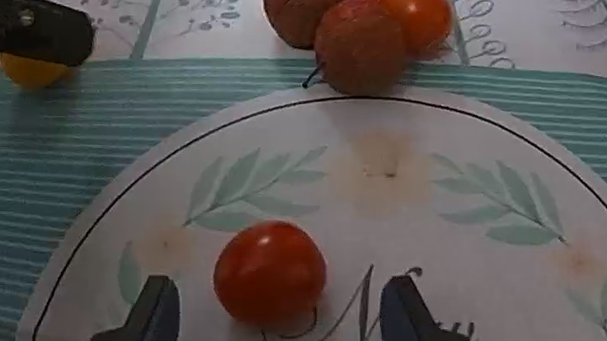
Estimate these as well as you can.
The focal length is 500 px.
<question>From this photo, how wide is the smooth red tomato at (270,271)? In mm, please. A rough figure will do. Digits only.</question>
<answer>27</answer>
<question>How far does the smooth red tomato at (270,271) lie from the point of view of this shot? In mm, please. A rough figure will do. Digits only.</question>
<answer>115</answer>
